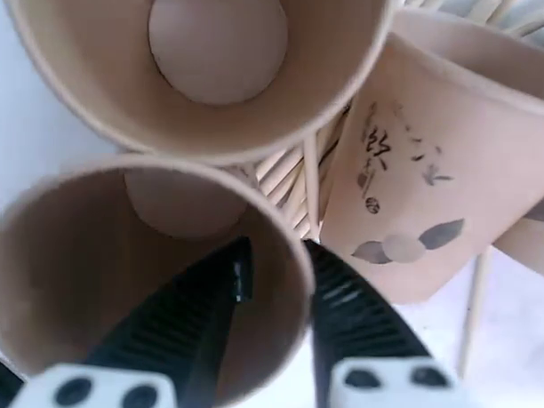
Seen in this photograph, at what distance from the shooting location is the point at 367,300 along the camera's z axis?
0.102m

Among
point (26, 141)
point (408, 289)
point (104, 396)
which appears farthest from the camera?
point (26, 141)

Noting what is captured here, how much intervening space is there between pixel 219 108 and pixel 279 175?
0.042 m

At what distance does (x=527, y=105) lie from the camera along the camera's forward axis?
8.9 cm

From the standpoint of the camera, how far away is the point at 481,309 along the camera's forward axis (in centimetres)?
20.4

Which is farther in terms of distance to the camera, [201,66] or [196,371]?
[201,66]

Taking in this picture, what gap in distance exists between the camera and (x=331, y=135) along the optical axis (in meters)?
0.171

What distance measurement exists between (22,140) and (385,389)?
0.172 m

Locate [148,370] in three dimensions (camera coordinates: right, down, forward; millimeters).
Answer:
(-25, 34, 83)

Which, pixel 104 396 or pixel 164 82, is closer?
pixel 104 396

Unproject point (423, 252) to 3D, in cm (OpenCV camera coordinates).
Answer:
(4.7, 1.5, 12.3)

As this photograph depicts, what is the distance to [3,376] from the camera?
20.6cm

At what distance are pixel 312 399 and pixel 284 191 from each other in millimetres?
118

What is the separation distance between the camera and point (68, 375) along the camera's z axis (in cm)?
7.6

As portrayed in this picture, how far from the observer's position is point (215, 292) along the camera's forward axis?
0.107 m

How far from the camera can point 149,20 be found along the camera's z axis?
15.2 centimetres

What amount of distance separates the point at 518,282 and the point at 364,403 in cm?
16.8
